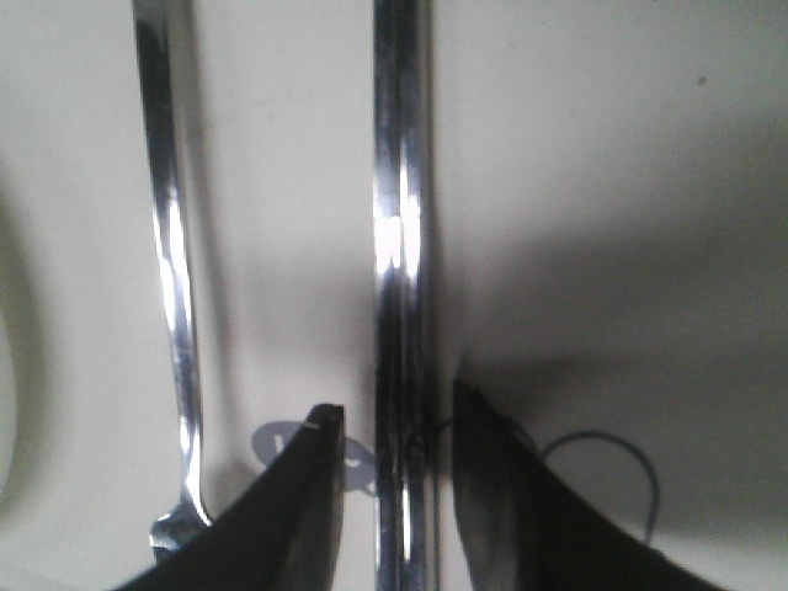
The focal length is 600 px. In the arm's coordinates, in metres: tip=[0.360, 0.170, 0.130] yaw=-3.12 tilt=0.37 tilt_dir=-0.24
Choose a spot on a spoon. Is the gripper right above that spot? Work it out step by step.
Spoon: at (187, 520)
Where the gripper would land: (423, 420)
Gap right in the image ~ -0.055 m
Gap up in the image ~ -0.029 m
Image right, in the arm's axes = (cos(yaw), sin(yaw)) = (cos(-3.12), sin(-3.12)) = (-1.000, -0.022)
Image up, in the arm's axes = (-sin(yaw), cos(yaw)) = (0.022, -1.000)
Move = gap right * image right + gap up * image up = -0.055 * (-1.000, -0.022) + (-0.029) * (0.022, -1.000) = (0.054, 0.030) m
New position = tip + move = (0.360, 0.170) + (0.054, 0.030) = (0.414, 0.200) m
Distance to move = sqrt(0.054**2 + 0.030**2) = 0.062 m
Lined up (within 0.02 m)? 0.062 >= 0.02, so no
